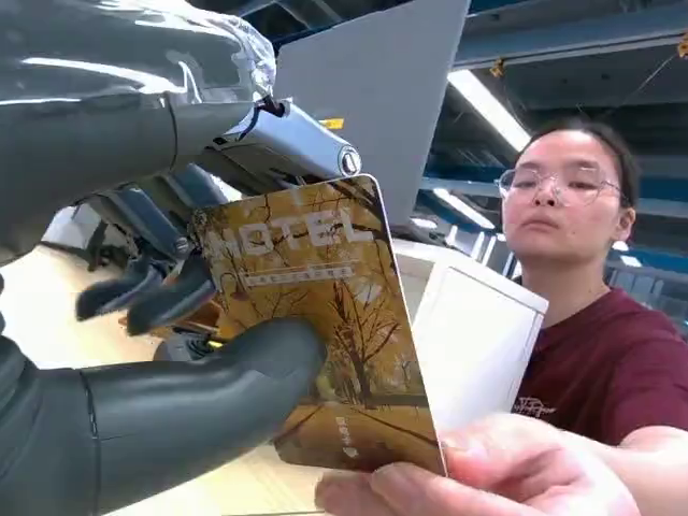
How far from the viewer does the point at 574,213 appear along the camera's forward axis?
613 mm

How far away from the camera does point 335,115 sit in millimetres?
563

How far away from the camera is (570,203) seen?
61.3 cm

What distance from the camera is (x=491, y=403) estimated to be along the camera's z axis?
0.469 meters

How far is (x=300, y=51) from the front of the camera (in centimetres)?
66.3

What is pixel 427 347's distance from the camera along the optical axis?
1.293ft
